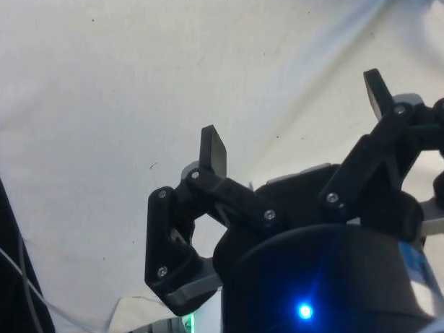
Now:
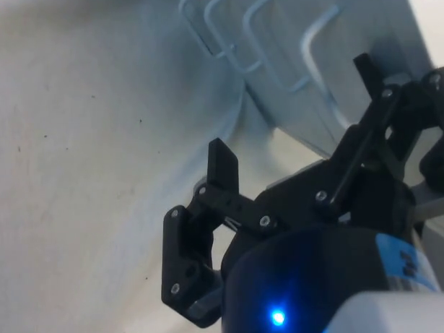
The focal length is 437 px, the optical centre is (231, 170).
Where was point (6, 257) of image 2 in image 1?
[167, 94]
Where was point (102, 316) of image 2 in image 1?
[235, 163]
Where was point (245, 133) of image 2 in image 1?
[400, 1]
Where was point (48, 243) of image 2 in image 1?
[201, 88]
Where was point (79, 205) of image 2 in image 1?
[230, 57]
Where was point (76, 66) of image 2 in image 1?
out of view
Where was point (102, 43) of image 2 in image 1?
out of view
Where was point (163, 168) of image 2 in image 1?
[310, 31]
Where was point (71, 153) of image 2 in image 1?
[230, 4]
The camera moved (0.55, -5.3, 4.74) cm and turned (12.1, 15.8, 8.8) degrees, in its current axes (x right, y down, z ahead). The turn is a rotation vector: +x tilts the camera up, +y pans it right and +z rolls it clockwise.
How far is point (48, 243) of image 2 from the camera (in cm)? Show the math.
Same point in image 1: (201, 88)
Lens distortion: small
Without the rotation = (201, 88) rotated by (-12.1, -15.8, -8.8) degrees = (70, 195)
Shift in y = 195 − 243 = -48 px
Pixels from centre = 195 − 170 = 25 px
Depth = (focal length × move down − pixels from centre × move ahead) ÷ shift = (437 × (-5.3) − 25 × 4.74) ÷ (-48) = (-2316.1 − 118.5) ÷ (-48) = -2434.6 ÷ (-48) = 50.7 cm
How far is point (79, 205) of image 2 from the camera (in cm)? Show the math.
Same point in image 1: (230, 57)
Lens distortion: small
Without the rotation = (230, 57) rotated by (-12.1, -15.8, -8.8) degrees = (98, 160)
Shift in y = 160 − 205 = -45 px
Pixels from centre = 160 − 170 = -10 px
Depth = (focal length × move down − pixels from centre × move ahead) ÷ shift = (437 × (-5.3) − (-10) × 4.74) ÷ (-45) = (-2316.1 − (-47.4)) ÷ (-45) = -2268.7 ÷ (-45) = 50.4 cm
